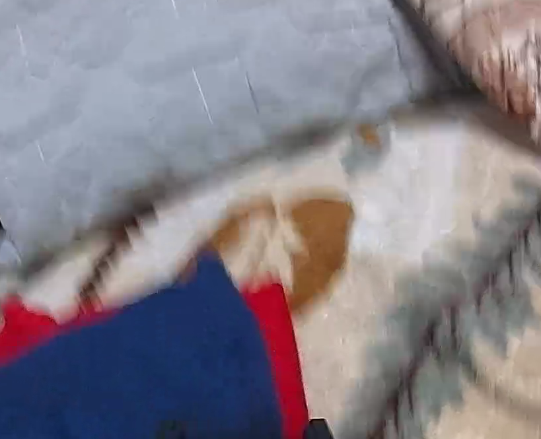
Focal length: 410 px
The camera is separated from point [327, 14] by 31.3 cm.
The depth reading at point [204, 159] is 32.2 cm.
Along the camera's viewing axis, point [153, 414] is 15.0 cm out.
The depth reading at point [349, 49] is 31.6 cm.
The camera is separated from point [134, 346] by 18.5 cm.
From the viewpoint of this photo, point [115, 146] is 30.4 cm away.
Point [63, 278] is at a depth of 30.6 cm.
